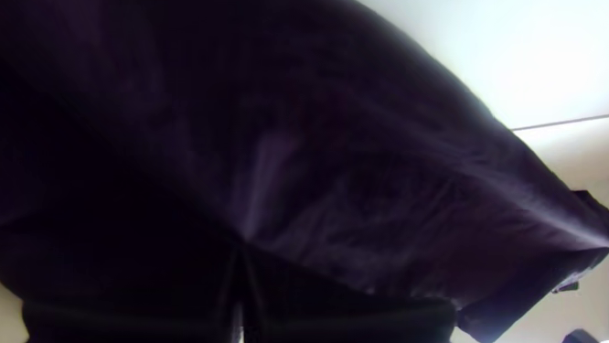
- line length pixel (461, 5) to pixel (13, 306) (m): 0.70
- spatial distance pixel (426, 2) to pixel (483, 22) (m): 0.14
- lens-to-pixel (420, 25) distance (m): 0.56
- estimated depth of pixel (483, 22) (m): 0.51
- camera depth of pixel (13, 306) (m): 0.09
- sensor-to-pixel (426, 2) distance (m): 0.49
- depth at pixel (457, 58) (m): 0.64
